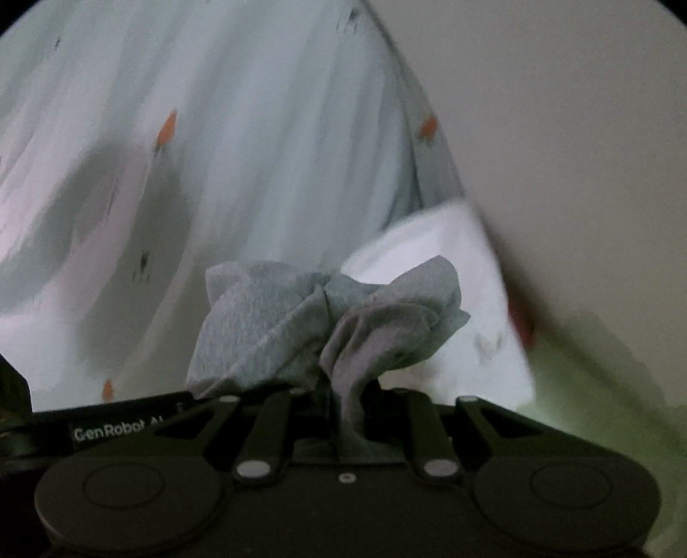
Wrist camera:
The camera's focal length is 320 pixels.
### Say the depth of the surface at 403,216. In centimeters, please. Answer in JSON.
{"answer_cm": 57}

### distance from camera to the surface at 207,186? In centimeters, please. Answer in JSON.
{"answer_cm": 41}

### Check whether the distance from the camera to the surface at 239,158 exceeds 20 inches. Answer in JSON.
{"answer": false}

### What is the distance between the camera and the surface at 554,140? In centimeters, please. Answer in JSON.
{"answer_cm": 23}

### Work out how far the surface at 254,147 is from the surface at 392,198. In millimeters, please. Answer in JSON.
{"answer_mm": 251}

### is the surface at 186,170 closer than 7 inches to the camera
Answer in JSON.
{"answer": false}

